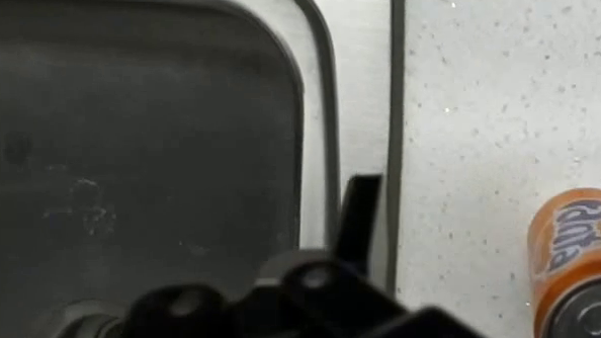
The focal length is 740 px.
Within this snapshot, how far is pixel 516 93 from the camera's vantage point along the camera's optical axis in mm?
336

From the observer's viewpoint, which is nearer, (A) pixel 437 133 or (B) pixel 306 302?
(B) pixel 306 302

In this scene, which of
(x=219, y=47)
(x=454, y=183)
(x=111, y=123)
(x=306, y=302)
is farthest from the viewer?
(x=111, y=123)

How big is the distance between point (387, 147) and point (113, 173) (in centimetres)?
25.5

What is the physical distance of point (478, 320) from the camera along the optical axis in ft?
1.209

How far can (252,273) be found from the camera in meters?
0.540

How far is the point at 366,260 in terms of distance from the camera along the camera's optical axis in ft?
0.421

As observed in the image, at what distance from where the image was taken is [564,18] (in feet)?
1.054

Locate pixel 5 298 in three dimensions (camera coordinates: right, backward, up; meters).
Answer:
(-0.210, -0.599, -0.092)

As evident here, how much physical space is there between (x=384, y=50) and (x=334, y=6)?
0.031 m

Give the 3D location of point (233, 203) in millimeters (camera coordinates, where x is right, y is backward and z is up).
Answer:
(-44, -529, -23)

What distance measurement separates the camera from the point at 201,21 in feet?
1.635

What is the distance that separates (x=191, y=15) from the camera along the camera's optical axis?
1.638 ft

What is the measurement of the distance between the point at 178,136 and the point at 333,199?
0.187 meters

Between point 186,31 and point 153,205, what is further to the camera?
point 153,205

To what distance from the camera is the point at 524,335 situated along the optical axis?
0.365 meters

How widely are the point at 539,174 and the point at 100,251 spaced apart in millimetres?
342

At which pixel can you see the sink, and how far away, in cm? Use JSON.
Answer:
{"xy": [362, 64], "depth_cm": 34.9}
